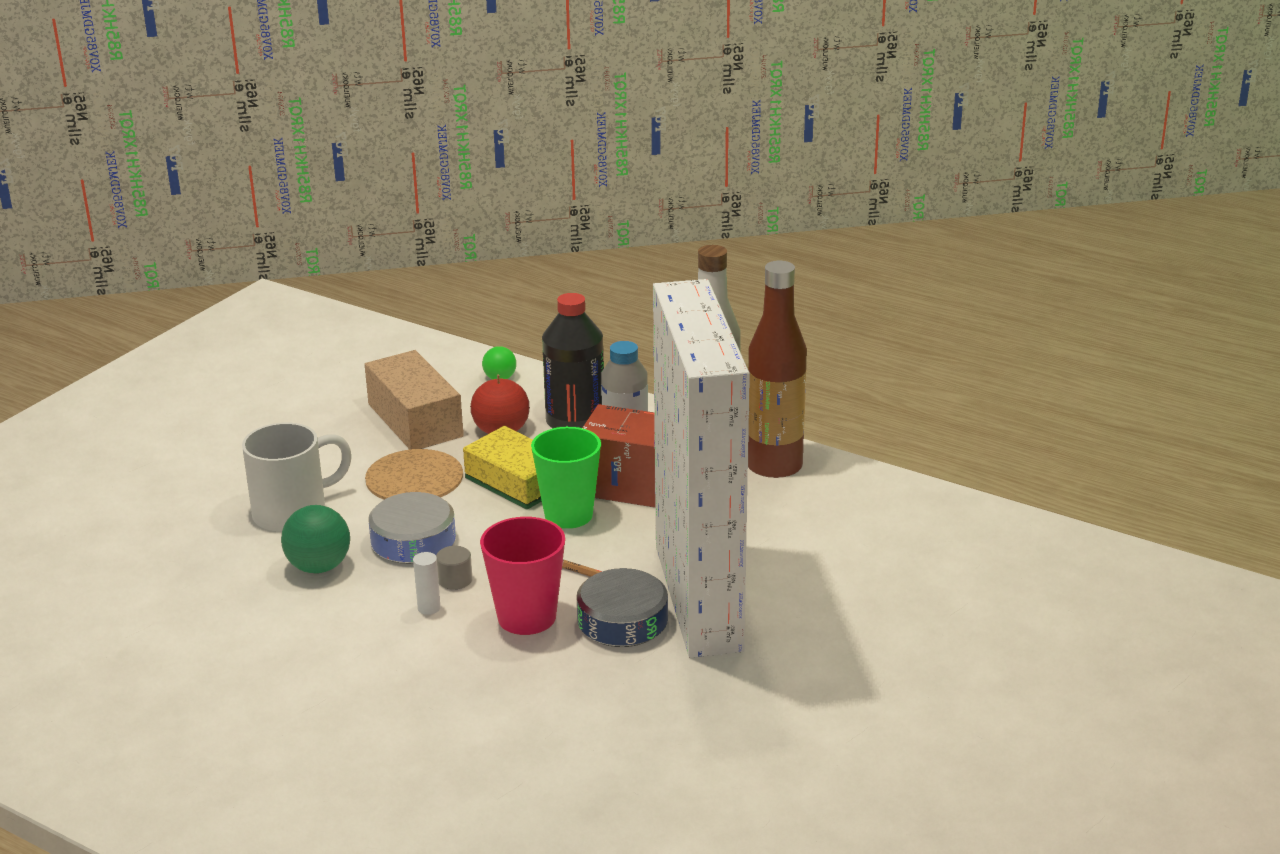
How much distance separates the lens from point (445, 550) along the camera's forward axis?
180.5 centimetres

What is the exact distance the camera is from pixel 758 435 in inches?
76.75

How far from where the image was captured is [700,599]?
65.75 inches

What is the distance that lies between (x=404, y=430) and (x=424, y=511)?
19.0cm

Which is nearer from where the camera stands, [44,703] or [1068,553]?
[44,703]

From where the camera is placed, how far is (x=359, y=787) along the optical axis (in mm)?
1556

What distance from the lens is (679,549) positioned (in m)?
1.697

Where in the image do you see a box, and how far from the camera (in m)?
(701, 465), 1.599 m

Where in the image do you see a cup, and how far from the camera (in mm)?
(567,474), 1846 mm

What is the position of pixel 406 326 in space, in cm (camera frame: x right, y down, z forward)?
(-28.5, -12.3, 227.9)

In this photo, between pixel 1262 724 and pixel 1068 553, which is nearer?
pixel 1262 724

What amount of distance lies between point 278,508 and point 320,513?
0.316 feet

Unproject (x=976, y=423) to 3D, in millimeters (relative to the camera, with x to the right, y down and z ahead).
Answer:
(691, -7, 3833)

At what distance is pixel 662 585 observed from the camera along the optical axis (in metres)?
1.742

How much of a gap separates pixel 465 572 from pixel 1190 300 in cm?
292.3

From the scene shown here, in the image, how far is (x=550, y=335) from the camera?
201.2cm

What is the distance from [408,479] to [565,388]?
0.199 m

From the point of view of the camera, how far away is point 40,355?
13.599 ft

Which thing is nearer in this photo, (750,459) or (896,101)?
(750,459)
